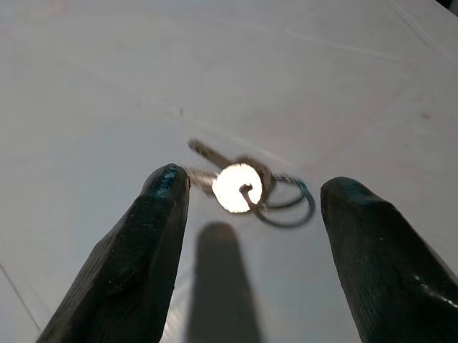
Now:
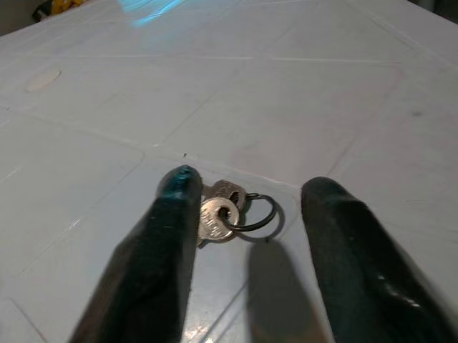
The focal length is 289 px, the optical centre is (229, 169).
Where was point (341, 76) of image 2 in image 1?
[356, 66]
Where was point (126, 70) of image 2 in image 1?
[135, 18]
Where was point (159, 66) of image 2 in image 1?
[171, 21]
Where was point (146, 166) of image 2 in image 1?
[139, 116]
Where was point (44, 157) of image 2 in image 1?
[32, 89]
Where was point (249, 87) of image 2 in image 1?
[260, 59]
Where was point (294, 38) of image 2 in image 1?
[316, 19]
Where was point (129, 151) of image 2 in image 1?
[123, 98]
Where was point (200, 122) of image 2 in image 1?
[203, 84]
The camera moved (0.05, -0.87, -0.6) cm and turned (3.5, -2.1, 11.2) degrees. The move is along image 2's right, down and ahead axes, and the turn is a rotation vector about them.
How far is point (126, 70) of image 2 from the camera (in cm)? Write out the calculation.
Match in image 1: (135, 18)
Lens distortion: small
With the camera's turn undone = (135, 18) rotated by (-3.5, 2.1, -11.2) degrees = (124, 60)
Shift in y = 60 - 70 = -10 px
Pixels from centre = 60 - 169 = -109 px
Depth = (focal length * move down - pixels from centre * move ahead) / shift = (289 * (-0.87) - (-109) * (-0.6)) / (-10) = (-251.43 - 65.4) / (-10) = -316.83 / (-10) = 31.7 cm
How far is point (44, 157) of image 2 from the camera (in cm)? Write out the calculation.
Match in image 1: (32, 89)
Lens distortion: small
With the camera's turn undone = (32, 89) rotated by (-3.5, 2.1, -11.2) degrees = (40, 146)
Shift in y = 146 - 157 = -11 px
Pixels from centre = 146 - 169 = -23 px
Depth = (focal length * move down - pixels from centre * move ahead) / shift = (289 * (-0.87) - (-23) * (-0.6)) / (-11) = (-251.43 - 13.8) / (-11) = -265.23 / (-11) = 24.1 cm
